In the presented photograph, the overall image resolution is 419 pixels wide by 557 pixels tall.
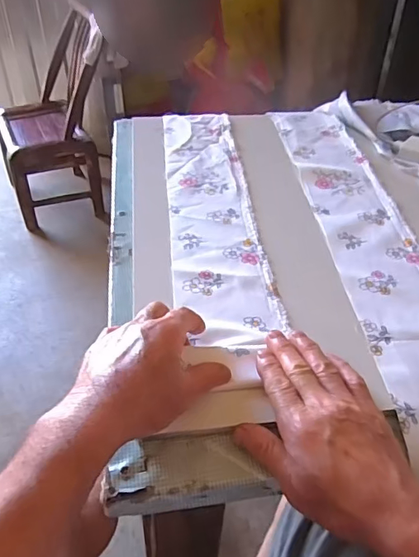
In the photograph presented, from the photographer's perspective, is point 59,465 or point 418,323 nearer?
point 59,465

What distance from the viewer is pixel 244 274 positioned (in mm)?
513

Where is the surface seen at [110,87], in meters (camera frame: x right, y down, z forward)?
(-0.390, -0.754, 1.878)

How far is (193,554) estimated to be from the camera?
48.9 centimetres

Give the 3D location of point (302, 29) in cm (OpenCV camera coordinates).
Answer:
(38.3, -103.3, 195.4)

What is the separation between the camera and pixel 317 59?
6.345ft

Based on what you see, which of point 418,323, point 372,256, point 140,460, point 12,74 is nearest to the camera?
point 140,460

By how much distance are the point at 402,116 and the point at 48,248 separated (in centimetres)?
115.6

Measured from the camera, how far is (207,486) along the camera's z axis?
1.179 ft

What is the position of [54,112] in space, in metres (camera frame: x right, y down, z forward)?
(-0.560, -0.599, 1.728)

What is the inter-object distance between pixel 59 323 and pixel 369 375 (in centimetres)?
109.8

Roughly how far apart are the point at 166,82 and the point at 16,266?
1.082 metres

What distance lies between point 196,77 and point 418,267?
5.856ft

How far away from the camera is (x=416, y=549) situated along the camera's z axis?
28.3cm

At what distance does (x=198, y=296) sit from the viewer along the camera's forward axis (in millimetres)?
489

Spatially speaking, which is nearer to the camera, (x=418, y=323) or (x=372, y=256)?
(x=418, y=323)

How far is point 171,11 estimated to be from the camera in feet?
6.284

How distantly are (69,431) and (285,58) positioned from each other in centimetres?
214.7

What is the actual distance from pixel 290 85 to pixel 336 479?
2.086 meters

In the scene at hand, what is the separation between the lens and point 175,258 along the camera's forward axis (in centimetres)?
53.2

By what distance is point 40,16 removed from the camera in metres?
1.749

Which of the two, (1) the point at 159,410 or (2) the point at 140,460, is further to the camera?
(2) the point at 140,460

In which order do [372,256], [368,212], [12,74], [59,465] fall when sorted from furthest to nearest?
[12,74], [368,212], [372,256], [59,465]
